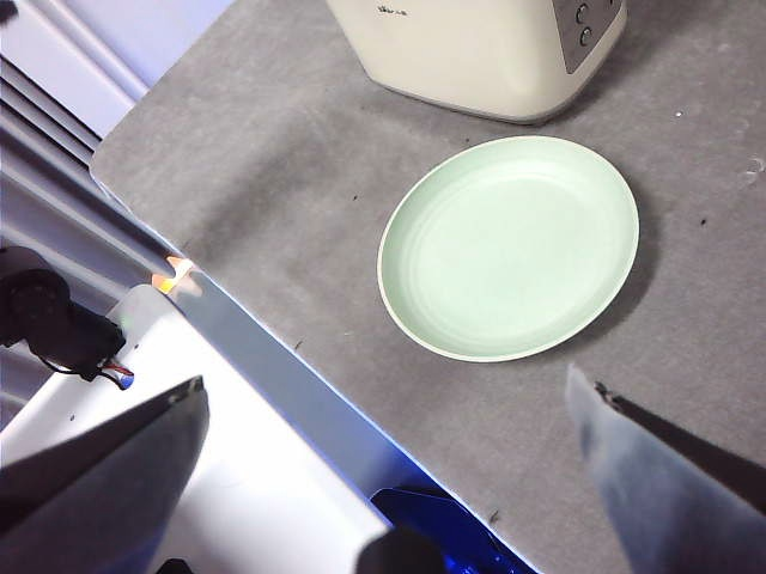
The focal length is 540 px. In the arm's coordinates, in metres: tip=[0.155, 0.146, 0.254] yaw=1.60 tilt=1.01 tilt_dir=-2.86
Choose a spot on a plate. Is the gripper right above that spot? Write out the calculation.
Plate: pixel (509, 245)
Going straight down, the gripper lands at: (538, 542)
Error right in the image ≈ 0.010 m (as if seen from straight overhead; perspective puts the point's pixel left of the landing spot)
Error up in the image ≈ 0.210 m
Image right, in the arm's axes = (cos(yaw), sin(yaw)) = (cos(1.60), sin(1.60)) = (-0.029, 1.000)
Image up, in the arm's axes = (-sin(yaw), cos(yaw)) = (-1.000, -0.029)
Move = error right × image right + error up × image up = 0.010 × (-0.029, 1.000) + 0.210 × (-1.000, -0.029) = (-0.210, 0.004) m
New position = tip + move = (0.155, 0.146) + (-0.210, 0.004) = (-0.055, 0.150) m
Distance to move = √((-0.210)² + 0.004²) = 0.210 m
Lined up (within 0.02 m)? 0.210 ≥ 0.02, so no
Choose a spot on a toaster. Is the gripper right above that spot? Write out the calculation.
Toaster: pixel (511, 60)
Going straight down, the gripper lands at: (538, 542)
Error right in the image ≈ 0.039 m (as if seen from straight overhead; perspective puts the point's pixel left of the landing spot)
Error up in the image ≈ 0.312 m
Image right, in the arm's axes = (cos(yaw), sin(yaw)) = (cos(1.60), sin(1.60)) = (-0.029, 1.000)
Image up, in the arm's axes = (-sin(yaw), cos(yaw)) = (-1.000, -0.029)
Move = error right × image right + error up × image up = 0.039 × (-0.029, 1.000) + 0.312 × (-1.000, -0.029) = (-0.313, 0.030) m
New position = tip + move = (0.155, 0.146) + (-0.313, 0.030) = (-0.158, 0.176) m
Distance to move = √((-0.313)² + 0.030²) = 0.314 m
Lined up (within 0.02 m)? 0.314 ≥ 0.02, so no
